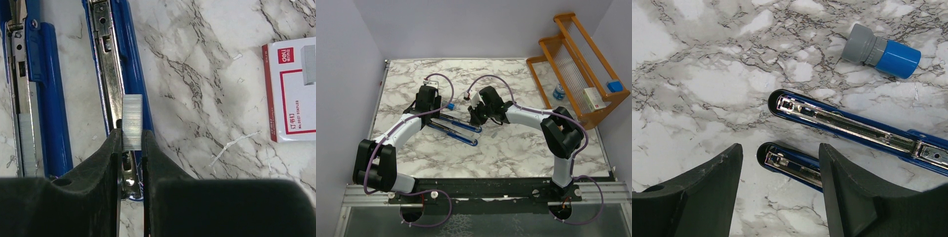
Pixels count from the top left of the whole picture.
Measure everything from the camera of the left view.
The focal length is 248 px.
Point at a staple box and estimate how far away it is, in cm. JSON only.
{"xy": [302, 91], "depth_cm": 16.3}
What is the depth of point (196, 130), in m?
0.185
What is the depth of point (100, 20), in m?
0.166
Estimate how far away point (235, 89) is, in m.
0.180
